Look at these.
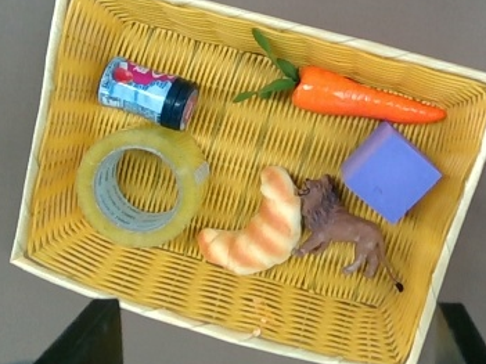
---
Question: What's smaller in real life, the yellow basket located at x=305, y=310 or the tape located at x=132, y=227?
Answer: The tape

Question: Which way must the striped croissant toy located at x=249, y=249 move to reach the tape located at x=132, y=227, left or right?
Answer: Left

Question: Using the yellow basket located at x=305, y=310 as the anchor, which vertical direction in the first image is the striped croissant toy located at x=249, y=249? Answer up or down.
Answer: Up

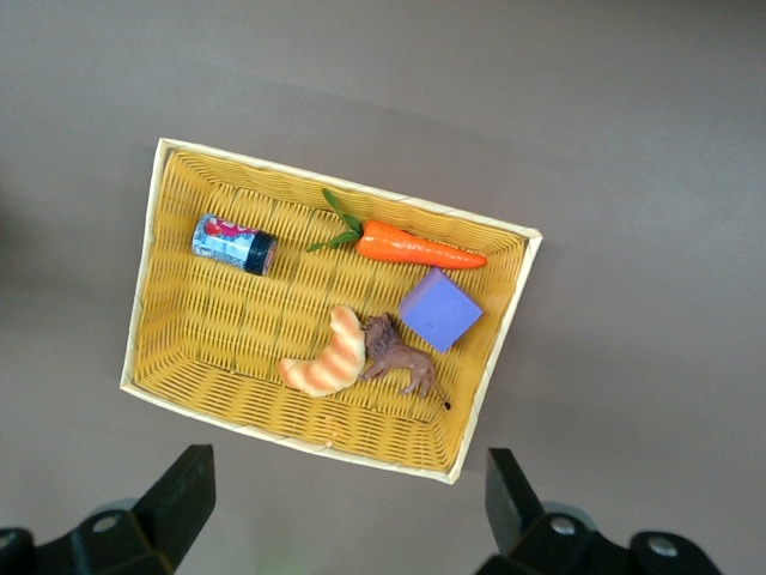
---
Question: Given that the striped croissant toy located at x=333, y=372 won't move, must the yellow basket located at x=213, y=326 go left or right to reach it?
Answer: Right

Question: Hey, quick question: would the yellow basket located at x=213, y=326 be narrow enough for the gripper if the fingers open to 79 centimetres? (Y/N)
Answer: Y

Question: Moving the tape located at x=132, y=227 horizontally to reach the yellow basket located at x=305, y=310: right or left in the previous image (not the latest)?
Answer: Right

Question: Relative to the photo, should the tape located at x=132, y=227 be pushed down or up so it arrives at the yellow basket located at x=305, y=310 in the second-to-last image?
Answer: Down

